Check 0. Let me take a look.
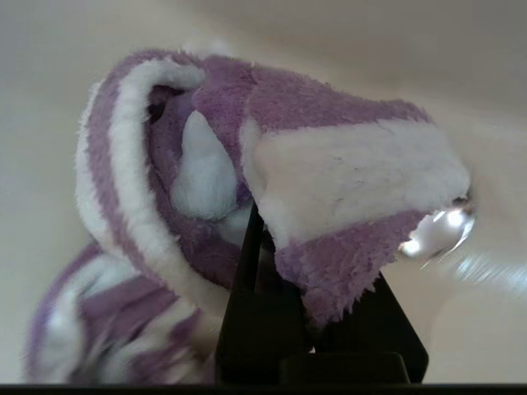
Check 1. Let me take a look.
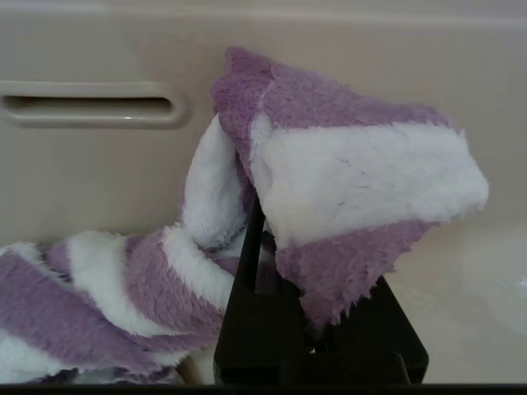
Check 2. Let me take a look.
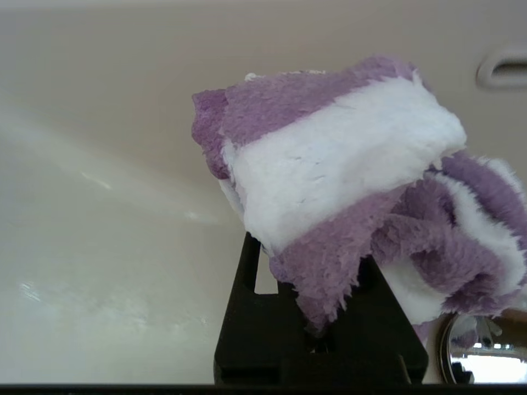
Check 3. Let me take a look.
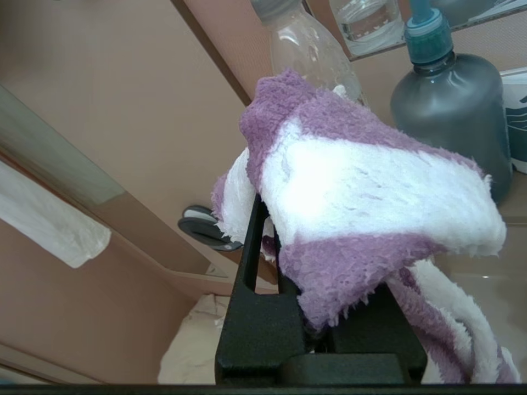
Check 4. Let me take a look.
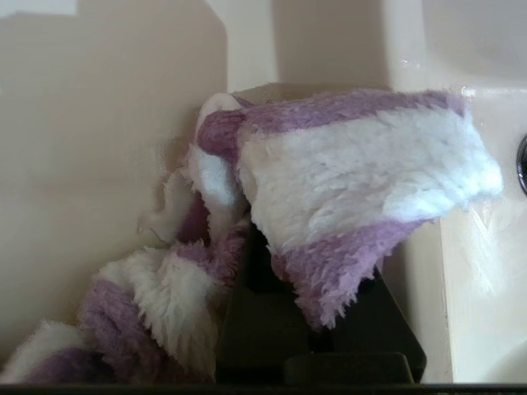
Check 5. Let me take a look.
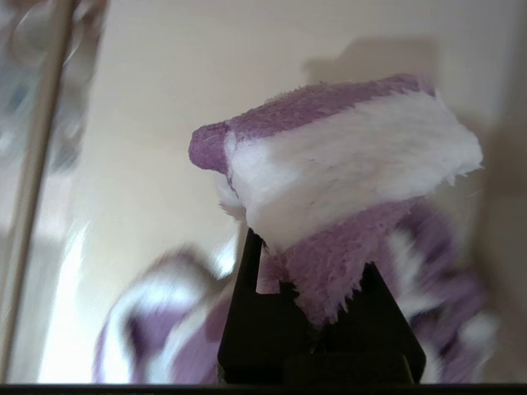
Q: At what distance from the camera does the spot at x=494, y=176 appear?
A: By my estimate, the spot at x=494, y=176 is 0.173 metres from the camera.
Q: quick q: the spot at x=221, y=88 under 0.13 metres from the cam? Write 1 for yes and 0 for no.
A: 0
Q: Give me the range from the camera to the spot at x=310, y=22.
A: The spot at x=310, y=22 appears at a camera distance of 0.194 metres.
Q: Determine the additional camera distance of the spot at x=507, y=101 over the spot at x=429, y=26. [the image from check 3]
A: How much farther the spot at x=507, y=101 is than the spot at x=429, y=26 from the camera: 0.046 metres.
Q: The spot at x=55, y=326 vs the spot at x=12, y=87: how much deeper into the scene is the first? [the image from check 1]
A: Relative to the spot at x=12, y=87, the spot at x=55, y=326 is further back by 0.020 metres.
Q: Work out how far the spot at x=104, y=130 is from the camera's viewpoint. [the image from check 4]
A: The camera depth at the spot at x=104, y=130 is 0.137 metres.
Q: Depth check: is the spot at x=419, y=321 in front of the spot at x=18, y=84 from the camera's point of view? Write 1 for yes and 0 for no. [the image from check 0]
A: 0
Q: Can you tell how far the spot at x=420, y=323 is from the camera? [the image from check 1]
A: The spot at x=420, y=323 appears at a camera distance of 0.168 metres.
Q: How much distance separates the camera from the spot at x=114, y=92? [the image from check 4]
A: From the lens, the spot at x=114, y=92 is about 0.139 metres away.
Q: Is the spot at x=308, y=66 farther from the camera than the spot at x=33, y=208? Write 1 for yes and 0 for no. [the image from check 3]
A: 0
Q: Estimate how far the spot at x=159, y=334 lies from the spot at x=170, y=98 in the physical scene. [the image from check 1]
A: Straight-line distance, the spot at x=170, y=98 to the spot at x=159, y=334: 0.092 metres.
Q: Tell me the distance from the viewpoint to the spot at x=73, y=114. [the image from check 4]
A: By my estimate, the spot at x=73, y=114 is 0.133 metres from the camera.
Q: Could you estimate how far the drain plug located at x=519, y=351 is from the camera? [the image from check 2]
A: The estimated depth of the drain plug located at x=519, y=351 from the camera is 0.165 metres.
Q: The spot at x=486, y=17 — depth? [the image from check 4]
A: The spot at x=486, y=17 has a depth from the camera of 0.217 metres.
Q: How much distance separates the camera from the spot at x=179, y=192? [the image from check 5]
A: In camera coordinates, the spot at x=179, y=192 has a depth of 0.194 metres.
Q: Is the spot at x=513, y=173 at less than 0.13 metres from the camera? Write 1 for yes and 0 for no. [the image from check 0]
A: 0
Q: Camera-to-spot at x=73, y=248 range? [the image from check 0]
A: The spot at x=73, y=248 is at a depth of 0.202 metres.
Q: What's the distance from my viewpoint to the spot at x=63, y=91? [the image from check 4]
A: The spot at x=63, y=91 lies at roughly 0.132 metres from the camera.
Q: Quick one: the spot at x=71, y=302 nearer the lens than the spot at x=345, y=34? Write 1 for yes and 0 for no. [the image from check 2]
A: 0
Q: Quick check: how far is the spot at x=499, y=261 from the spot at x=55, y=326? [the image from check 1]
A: distance from the spot at x=499, y=261 to the spot at x=55, y=326 is roughly 0.203 metres
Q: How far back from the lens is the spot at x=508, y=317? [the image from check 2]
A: Looking through the camera, the spot at x=508, y=317 is about 0.172 metres away.
